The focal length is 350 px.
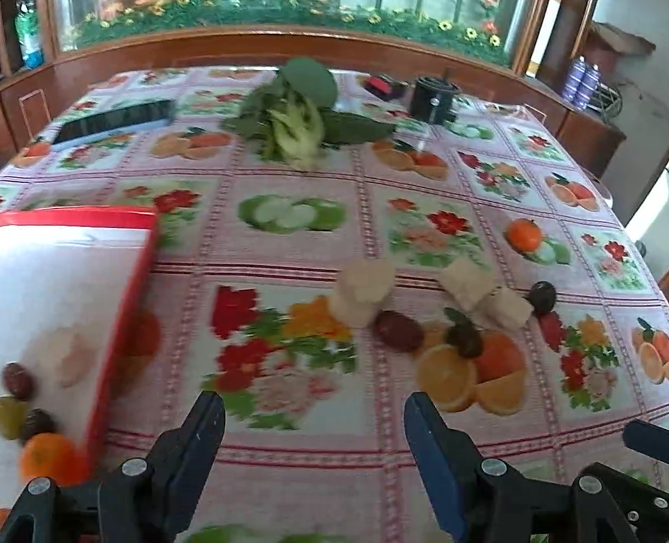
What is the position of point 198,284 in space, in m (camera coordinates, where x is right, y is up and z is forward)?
(-0.090, -0.008, 0.222)

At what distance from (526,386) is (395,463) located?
111mm

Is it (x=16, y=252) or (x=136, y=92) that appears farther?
(x=136, y=92)

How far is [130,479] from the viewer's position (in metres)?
0.06

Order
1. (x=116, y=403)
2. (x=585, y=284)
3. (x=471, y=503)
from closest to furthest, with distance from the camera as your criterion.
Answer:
(x=471, y=503)
(x=116, y=403)
(x=585, y=284)

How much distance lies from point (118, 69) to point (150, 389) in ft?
4.19

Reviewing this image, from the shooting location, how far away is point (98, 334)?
0.595 ft

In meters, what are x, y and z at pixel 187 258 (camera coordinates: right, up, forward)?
(-0.104, 0.011, 0.236)

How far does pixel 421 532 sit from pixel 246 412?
113 mm

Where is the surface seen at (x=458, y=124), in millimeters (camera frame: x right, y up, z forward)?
(187, 224, 478)

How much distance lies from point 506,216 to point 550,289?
0.12 m

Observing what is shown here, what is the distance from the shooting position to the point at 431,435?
0.287 ft

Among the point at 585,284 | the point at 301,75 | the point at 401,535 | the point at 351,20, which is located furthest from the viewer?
the point at 351,20

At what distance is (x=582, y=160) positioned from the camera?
122.2 centimetres

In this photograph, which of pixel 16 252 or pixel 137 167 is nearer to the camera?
pixel 16 252

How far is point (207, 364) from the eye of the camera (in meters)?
0.19

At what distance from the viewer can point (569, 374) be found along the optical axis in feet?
0.71

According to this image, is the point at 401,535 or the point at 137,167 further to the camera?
the point at 137,167

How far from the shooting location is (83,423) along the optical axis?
14.3 cm

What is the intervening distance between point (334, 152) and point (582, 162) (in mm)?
1454

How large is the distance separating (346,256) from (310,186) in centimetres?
8.9

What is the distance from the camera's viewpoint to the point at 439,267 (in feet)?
0.87

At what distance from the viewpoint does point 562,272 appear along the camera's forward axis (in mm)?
290
